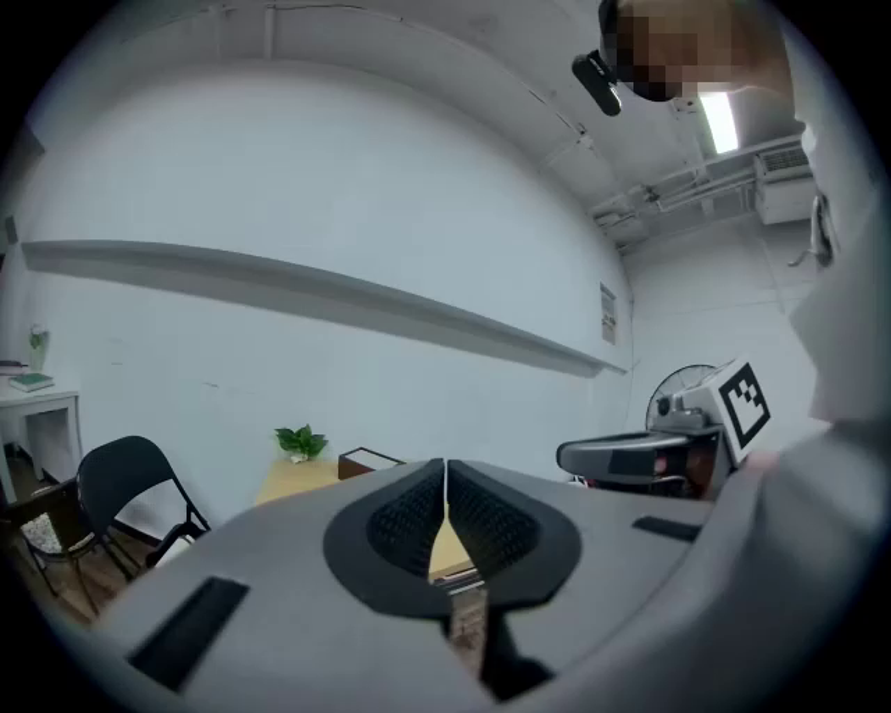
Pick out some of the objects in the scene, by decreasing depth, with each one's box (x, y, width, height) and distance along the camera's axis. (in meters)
green potted plant: [276, 425, 51, 39]; 0.705 m
brown wooden box: [337, 447, 68, 33]; 0.670 m

